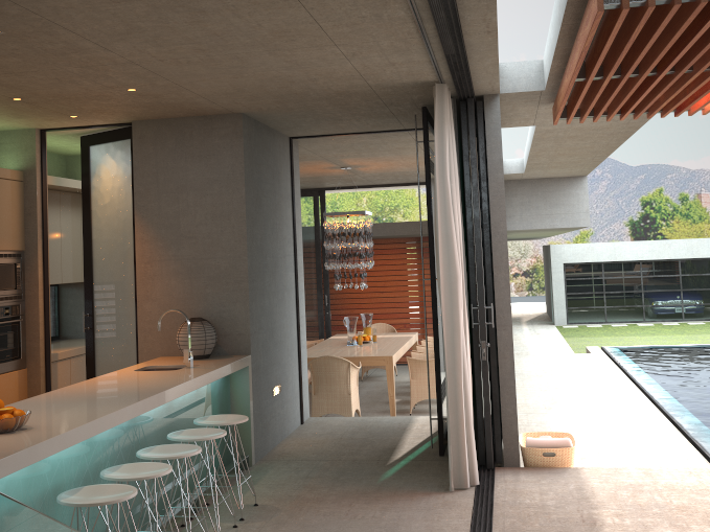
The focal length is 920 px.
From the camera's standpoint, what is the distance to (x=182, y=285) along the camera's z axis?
788cm

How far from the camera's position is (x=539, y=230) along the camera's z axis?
18.4 meters

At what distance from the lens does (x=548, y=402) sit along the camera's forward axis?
12280 mm

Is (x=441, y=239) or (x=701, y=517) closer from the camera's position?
(x=701, y=517)

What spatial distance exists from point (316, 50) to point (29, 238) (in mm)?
3843

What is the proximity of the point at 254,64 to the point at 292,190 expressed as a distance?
12.2 feet

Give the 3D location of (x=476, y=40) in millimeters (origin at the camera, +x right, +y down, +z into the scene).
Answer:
(727, -1352, 5477)

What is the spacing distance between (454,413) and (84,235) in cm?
402

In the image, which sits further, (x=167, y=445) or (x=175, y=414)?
(x=175, y=414)

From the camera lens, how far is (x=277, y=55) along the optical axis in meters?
5.63

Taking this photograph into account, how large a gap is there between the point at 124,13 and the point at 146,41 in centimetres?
60

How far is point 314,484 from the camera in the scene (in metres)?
7.06

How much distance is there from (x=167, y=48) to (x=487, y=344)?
11.5ft

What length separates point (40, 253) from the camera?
813 centimetres

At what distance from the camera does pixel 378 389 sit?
45.5 feet

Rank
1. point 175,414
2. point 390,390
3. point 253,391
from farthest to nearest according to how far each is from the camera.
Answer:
point 390,390
point 253,391
point 175,414

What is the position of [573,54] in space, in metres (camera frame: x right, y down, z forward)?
(1.33, -1.28, 5.59)

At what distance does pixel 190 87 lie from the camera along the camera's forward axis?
6.52 metres

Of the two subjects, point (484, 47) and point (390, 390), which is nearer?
point (484, 47)

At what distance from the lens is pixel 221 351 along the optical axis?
25.7ft

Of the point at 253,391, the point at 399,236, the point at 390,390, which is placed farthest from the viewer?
the point at 399,236

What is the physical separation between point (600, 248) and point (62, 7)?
29.4m

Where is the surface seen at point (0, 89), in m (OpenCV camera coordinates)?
(-2.46, -1.22, 6.25)
